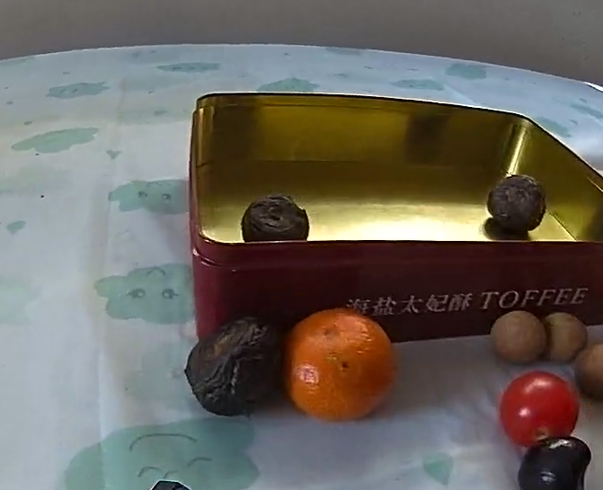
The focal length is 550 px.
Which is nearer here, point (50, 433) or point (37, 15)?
point (50, 433)

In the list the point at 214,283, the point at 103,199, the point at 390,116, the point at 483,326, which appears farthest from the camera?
the point at 390,116

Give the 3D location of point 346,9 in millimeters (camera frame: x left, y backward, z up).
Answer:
(-51, -747, 341)

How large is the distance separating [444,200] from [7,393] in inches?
10.94

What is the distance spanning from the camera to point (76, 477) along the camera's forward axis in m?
0.17

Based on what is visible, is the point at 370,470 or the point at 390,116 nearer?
the point at 370,470

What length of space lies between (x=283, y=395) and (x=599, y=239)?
0.22 meters

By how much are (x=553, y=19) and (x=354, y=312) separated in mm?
808

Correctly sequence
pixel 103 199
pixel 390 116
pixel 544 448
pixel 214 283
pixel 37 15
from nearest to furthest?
pixel 544 448
pixel 214 283
pixel 103 199
pixel 390 116
pixel 37 15

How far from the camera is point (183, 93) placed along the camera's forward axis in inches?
19.33

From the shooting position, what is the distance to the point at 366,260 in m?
0.21

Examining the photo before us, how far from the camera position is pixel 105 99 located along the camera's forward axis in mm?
472

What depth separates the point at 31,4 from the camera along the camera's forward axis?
659 millimetres

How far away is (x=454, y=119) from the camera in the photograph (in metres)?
0.38

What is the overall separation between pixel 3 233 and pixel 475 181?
31.4cm

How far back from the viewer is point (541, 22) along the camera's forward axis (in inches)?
31.12

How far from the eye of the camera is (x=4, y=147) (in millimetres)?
385

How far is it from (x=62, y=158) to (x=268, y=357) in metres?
0.26

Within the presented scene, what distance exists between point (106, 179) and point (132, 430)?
201 mm

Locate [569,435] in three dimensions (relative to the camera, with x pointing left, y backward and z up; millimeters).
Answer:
(-97, -175, -68)

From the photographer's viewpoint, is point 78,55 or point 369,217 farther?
point 78,55

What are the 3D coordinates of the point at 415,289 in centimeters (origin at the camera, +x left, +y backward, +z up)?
(-4.6, -22.0, -1.8)

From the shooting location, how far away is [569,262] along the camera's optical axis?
0.749 ft
